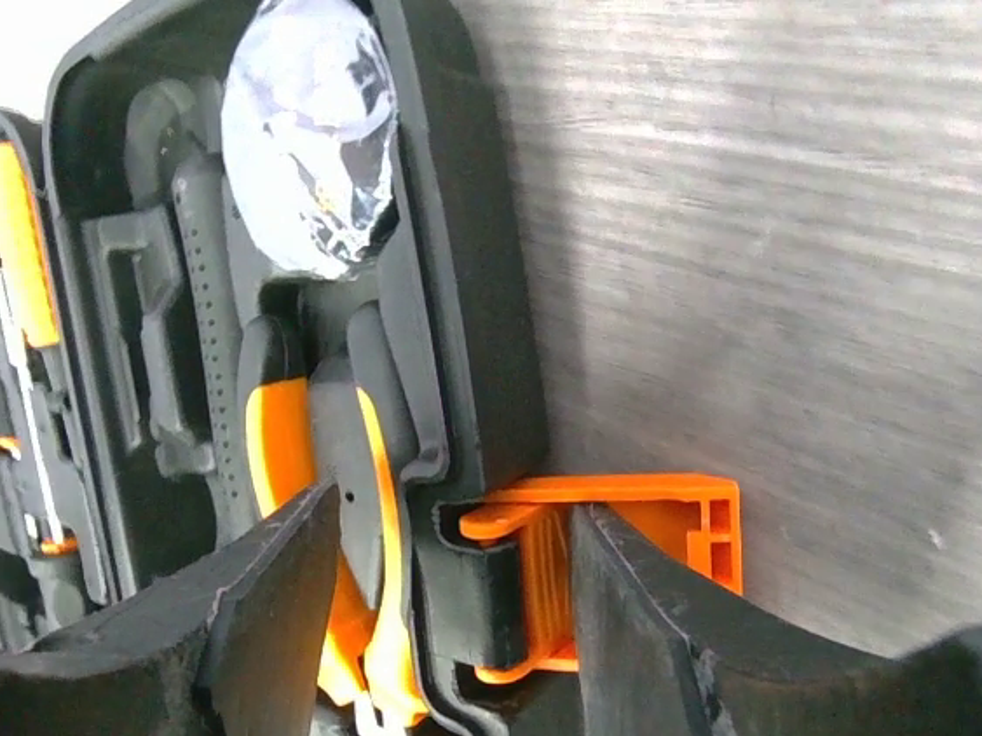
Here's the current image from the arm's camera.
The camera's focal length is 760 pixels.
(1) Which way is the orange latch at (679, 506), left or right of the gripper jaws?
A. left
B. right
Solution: B.
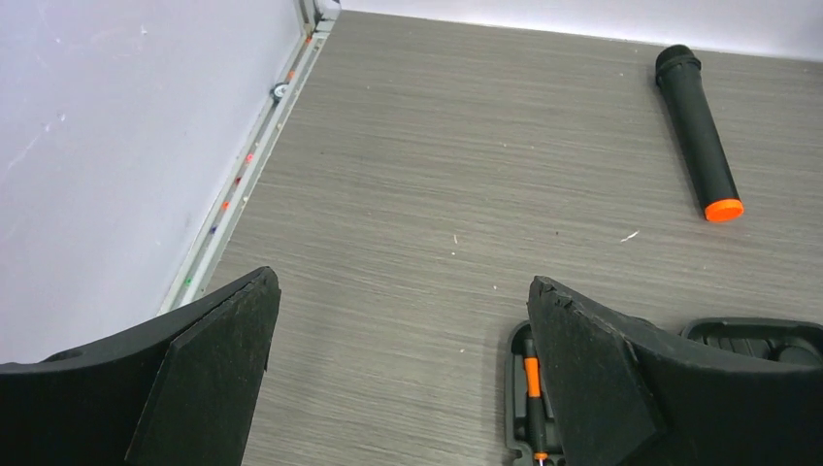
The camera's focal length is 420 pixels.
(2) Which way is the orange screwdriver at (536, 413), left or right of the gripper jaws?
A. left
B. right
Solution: B.
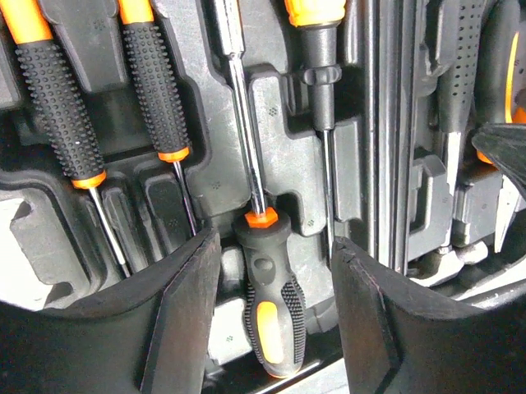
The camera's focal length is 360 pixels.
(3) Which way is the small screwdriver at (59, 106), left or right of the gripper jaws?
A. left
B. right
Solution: A.
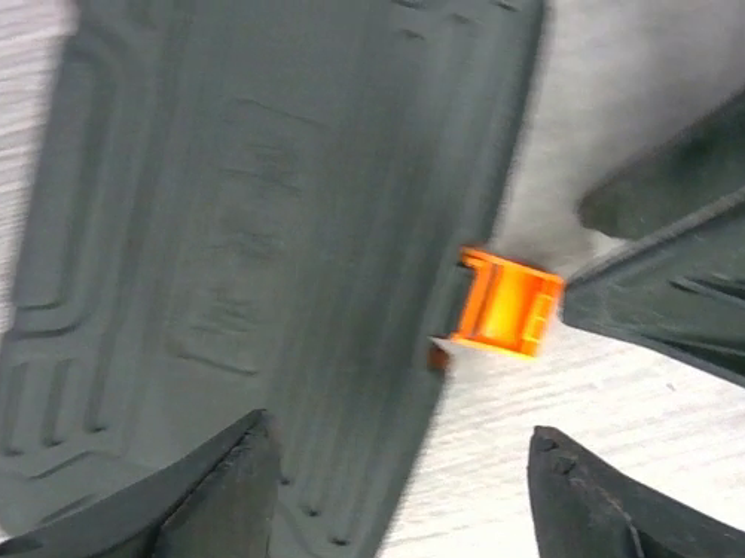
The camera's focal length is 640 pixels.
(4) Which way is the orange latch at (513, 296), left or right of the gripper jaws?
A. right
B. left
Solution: A.
